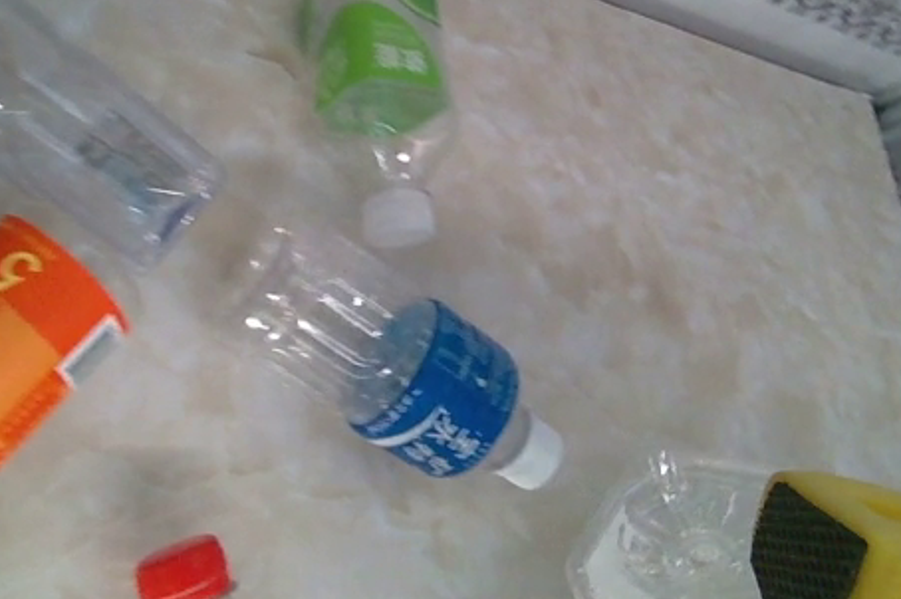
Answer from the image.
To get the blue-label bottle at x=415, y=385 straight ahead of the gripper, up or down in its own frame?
Go down.
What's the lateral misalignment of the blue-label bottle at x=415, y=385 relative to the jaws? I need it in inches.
Just about 0.7in to the right.
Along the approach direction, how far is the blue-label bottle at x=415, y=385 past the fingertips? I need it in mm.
I'd say 169mm.
